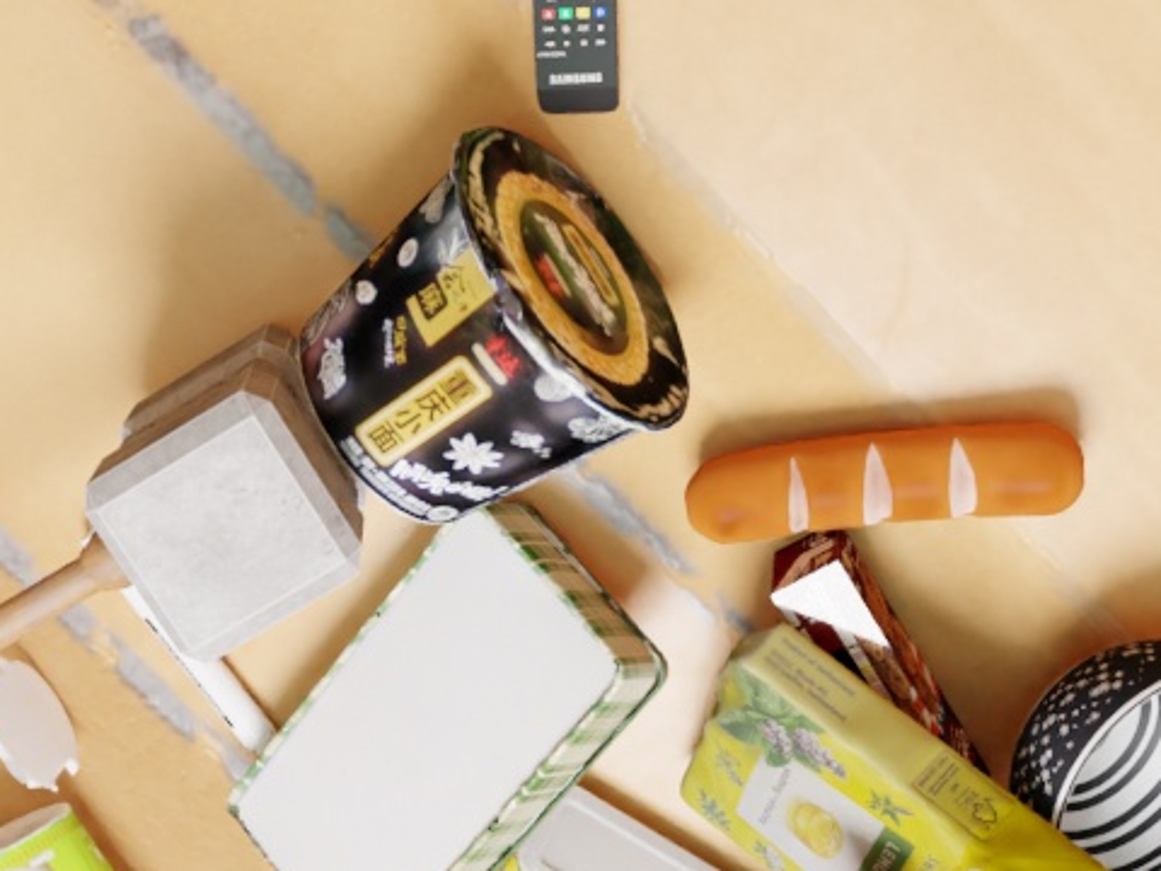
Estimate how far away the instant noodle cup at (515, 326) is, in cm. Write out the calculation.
Opposite edges: (310, 399), (645, 254)
Real size ≈ 14.7 cm
Apparent size = sqrt((645 - 310)^2 + (399 - 254)^2) = 365 px
Focal length ≈ 2220 px
Depth = focal length * real size / apparent size = 2220 * 14.7 / 365 = 89.4 cm
